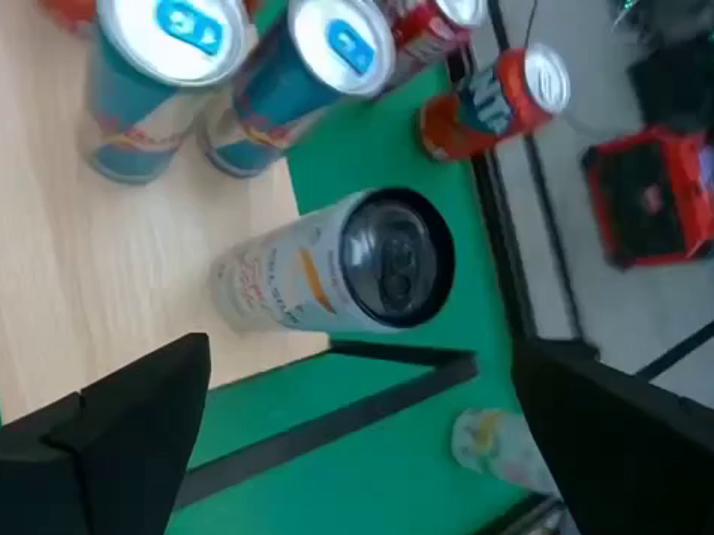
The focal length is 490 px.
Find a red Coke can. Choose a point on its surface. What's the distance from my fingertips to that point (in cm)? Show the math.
Where the fingertips would meet: at (365, 356), depth ≈ 10.9 cm
Red Coke can: at (514, 95), depth ≈ 37.0 cm
Ahead = object depth − fingertip depth = 37.0 − 10.9 = 26.1 cm
Right of the fingertips ≈ 13.9 cm
Down from the fingertips ≈ -15.4 cm
Distance = √(ahead² + right² + down²) = √(26.1² + 13.9² + (-15.4)²) = 33.3 cm
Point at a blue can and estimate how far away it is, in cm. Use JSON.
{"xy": [321, 59], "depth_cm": 20.3}
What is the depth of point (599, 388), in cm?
7.8
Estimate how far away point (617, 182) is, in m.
2.074
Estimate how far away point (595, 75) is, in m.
2.270
